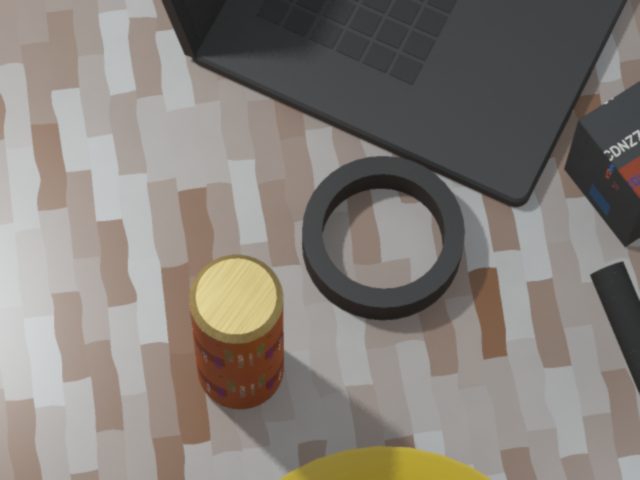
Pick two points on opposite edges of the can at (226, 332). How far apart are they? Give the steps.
True size ≈ 5.2 cm
Opposite edges: (193, 332), (283, 332)
Apparent size = 283 − 193 = 90 px
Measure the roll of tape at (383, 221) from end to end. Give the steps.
True size ≈ 10.4 cm
Opposite edges: (383, 156), (383, 319)
Apparent size = 319 − 156 = 163 px
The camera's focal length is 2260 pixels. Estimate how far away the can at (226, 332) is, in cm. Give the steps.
Depth = focal length × true size ÷ apparent size = 2260 × 5.2 ÷ 90 = 130.6 cm
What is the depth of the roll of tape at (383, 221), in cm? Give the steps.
Depth = focal length × true size ÷ apparent size = 2260 × 10.4 ÷ 163 = 144.2 cm
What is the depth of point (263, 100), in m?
1.454
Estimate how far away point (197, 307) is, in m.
1.260
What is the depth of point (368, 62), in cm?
145.1
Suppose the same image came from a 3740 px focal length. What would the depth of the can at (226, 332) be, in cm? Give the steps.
Depth = focal length × true size ÷ apparent size = 3740 × 5.2 ÷ 90 = 216.1 cm
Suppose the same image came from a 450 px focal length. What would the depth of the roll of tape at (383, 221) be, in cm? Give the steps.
Depth = focal length × true size ÷ apparent size = 450 × 10.4 ÷ 163 = 28.7 cm
